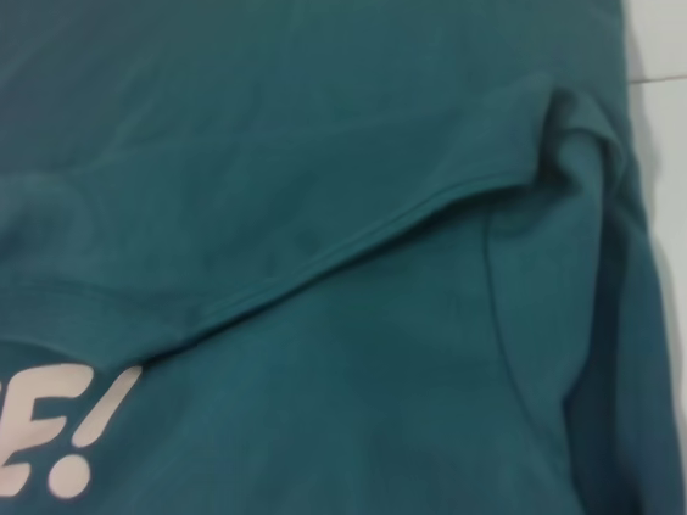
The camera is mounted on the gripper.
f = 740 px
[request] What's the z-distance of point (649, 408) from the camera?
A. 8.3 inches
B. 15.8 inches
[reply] A
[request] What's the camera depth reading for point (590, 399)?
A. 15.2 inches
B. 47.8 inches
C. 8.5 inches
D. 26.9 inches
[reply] C
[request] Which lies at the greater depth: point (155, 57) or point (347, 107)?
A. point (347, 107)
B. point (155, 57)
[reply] B
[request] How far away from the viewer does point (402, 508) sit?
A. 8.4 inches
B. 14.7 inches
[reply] A
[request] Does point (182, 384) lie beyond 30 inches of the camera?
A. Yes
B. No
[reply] B
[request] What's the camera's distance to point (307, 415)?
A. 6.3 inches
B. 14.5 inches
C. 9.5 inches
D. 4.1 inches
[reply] C
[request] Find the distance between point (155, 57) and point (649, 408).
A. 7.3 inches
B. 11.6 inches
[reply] B
